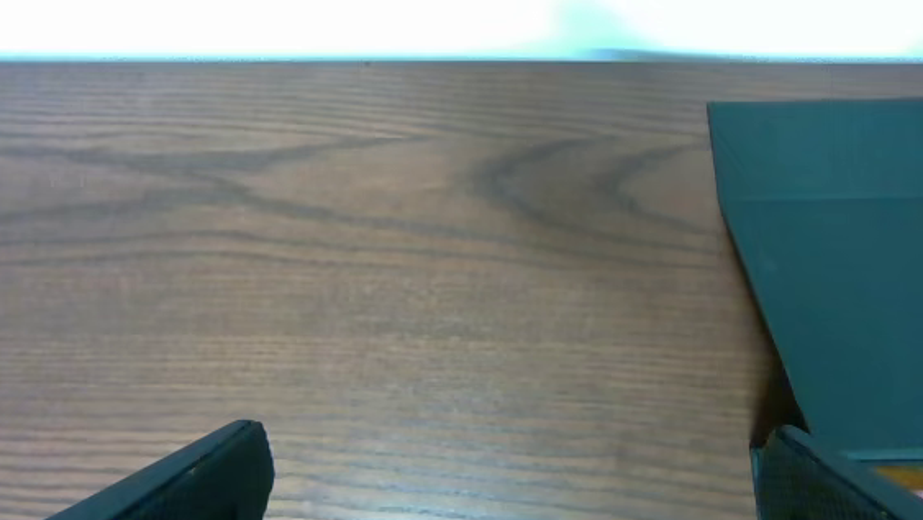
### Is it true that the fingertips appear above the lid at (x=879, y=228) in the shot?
no

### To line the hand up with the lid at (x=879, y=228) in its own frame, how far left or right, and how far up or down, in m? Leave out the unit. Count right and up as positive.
+0.246, -0.062

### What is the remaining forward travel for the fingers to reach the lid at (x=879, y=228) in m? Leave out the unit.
0.258

